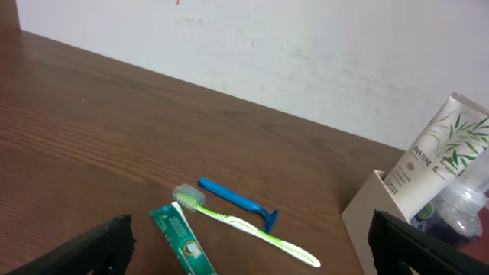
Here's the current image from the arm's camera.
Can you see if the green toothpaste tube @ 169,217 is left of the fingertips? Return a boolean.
True
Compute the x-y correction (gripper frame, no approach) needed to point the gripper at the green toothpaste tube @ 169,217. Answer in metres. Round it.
The sideways and vertical offset from the gripper's axis to the green toothpaste tube @ 169,217 is 0.08 meters left and 0.12 meters down.
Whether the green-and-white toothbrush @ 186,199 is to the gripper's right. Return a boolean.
False
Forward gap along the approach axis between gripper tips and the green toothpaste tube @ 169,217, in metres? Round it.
0.13 meters along the approach axis.
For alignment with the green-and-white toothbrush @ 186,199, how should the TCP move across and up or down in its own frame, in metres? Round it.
It's 0.07 meters left and 0.12 meters down in the gripper's frame.
